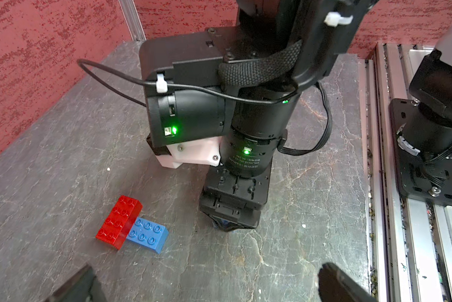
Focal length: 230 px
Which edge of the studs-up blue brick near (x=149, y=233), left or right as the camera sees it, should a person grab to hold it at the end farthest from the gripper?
left

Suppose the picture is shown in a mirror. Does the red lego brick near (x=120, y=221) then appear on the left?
no

